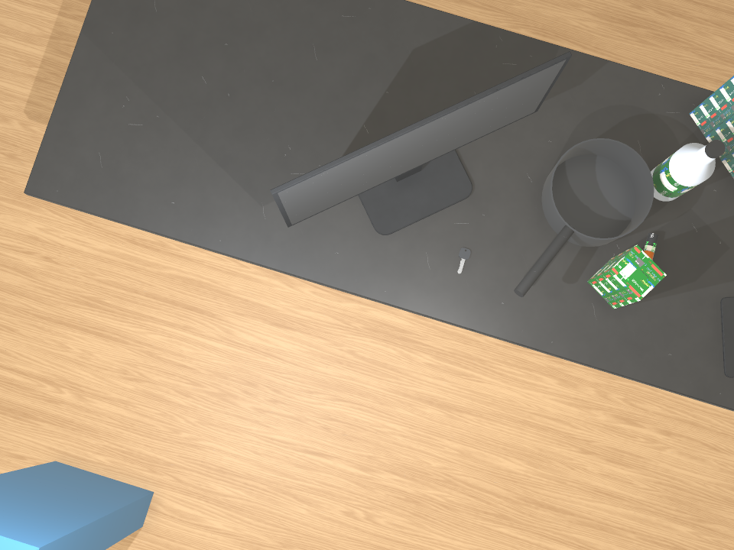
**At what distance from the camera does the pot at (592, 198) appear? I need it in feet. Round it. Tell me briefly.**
Roughly 7 feet.

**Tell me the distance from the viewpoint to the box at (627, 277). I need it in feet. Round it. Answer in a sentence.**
I'd estimate 6 feet.

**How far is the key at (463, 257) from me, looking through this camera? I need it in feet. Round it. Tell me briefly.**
7 feet, roughly.

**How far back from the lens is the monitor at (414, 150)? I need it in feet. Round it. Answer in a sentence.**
It's about 6 feet away.

